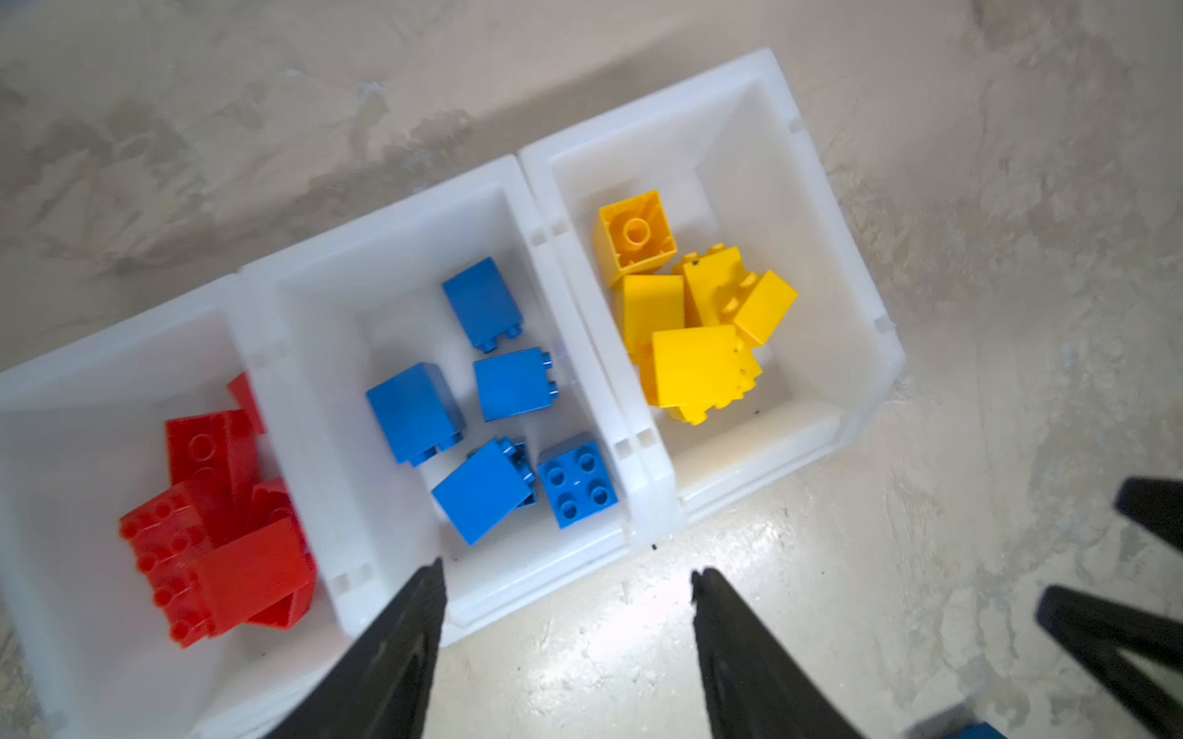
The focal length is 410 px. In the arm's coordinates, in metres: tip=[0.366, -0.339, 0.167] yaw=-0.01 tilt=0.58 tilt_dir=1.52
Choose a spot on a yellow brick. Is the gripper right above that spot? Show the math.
Yellow brick: pixel (758, 306)
Going straight down, the gripper lands at: (561, 498)
Error right in the picture ≈ 0.098 m
Error up in the picture ≈ 0.087 m
Picture right, in the arm's axes = (cos(yaw), sin(yaw)) = (cos(-0.01), sin(-0.01)) = (1.000, -0.010)
Picture up, in the arm's axes = (-sin(yaw), cos(yaw)) = (0.010, 1.000)
Move = error right × picture right + error up × picture up = 0.098 × (1.000, -0.010) + 0.087 × (0.010, 1.000) = (0.099, 0.086) m
Goal = tip + move = (0.366, -0.339) + (0.099, 0.086) = (0.465, -0.253) m
Distance to move = √(0.099² + 0.086²) = 0.131 m
Lined up (within 0.02 m)? 0.131 ≥ 0.02, so no
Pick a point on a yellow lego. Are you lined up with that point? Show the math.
Yellow lego: pixel (650, 303)
Going straight down, the gripper lands at: (561, 498)
Error right in the picture ≈ 0.047 m
Error up in the picture ≈ 0.090 m
Picture right, in the arm's axes = (cos(yaw), sin(yaw)) = (cos(-0.01), sin(-0.01)) = (1.000, -0.010)
Picture up, in the arm's axes = (-sin(yaw), cos(yaw)) = (0.010, 1.000)
Move = error right × picture right + error up × picture up = 0.047 × (1.000, -0.010) + 0.090 × (0.010, 1.000) = (0.048, 0.090) m
Goal = tip + move = (0.366, -0.339) + (0.048, 0.090) = (0.414, -0.249) m
Distance to move = √(0.048² + 0.090²) = 0.102 m
Lined up (within 0.02 m)? 0.102 ≥ 0.02, so no
